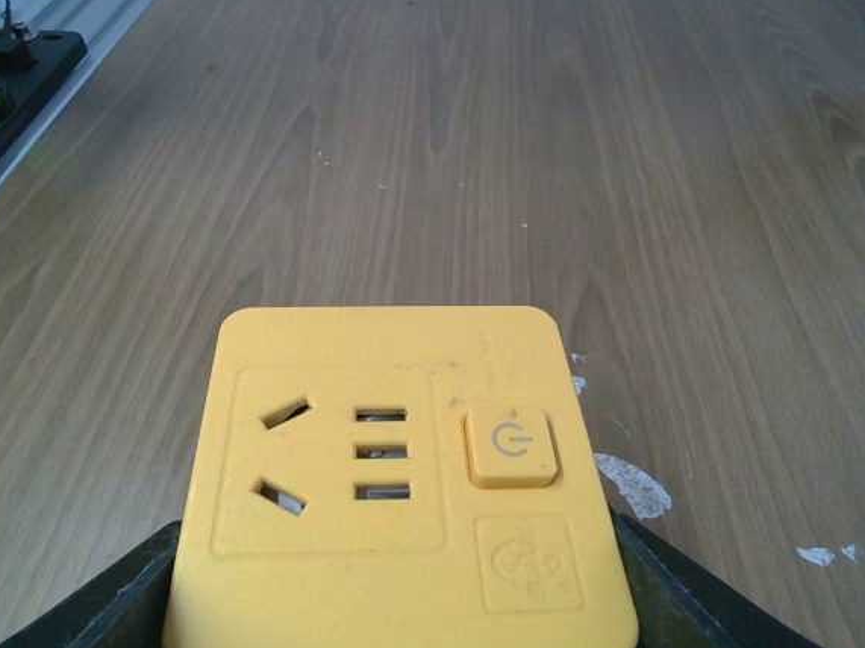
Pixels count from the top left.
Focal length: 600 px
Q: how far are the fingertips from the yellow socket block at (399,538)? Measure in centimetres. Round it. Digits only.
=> 2
